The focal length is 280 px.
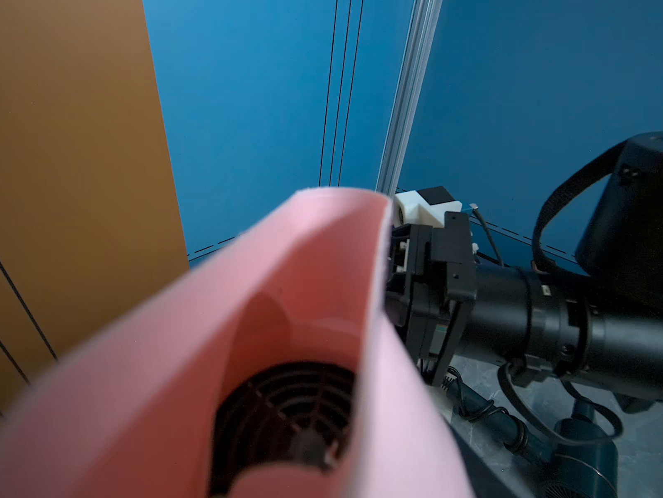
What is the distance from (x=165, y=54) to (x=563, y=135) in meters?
0.699

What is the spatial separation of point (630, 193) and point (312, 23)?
0.490 meters

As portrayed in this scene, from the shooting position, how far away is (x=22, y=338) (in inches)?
12.71

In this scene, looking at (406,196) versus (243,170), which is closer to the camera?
(406,196)

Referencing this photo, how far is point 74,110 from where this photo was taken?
0.276 metres

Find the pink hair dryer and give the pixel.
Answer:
(306,281)

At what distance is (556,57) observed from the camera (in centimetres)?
54.7

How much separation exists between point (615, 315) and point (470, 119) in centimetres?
62.5

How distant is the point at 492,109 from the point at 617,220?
60.8 centimetres

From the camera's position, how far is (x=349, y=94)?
0.592 meters

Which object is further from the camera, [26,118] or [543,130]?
[543,130]

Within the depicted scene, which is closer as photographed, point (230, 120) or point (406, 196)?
point (406, 196)

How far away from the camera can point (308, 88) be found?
0.506 metres

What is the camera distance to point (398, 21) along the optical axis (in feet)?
1.999

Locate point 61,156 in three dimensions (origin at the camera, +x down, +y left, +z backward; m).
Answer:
(-0.096, 0.302, -0.284)

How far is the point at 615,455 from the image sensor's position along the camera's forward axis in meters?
0.407

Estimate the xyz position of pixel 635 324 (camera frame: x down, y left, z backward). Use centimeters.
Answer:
(3.5, -14.8, -15.1)

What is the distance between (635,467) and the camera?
0.455 m
